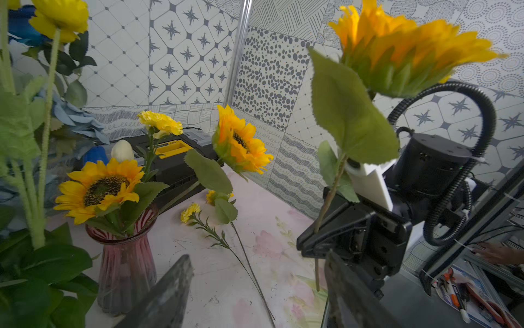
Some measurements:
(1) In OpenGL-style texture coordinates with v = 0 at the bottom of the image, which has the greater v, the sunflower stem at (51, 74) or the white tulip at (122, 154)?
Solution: the sunflower stem
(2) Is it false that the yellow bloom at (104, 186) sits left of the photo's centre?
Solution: no
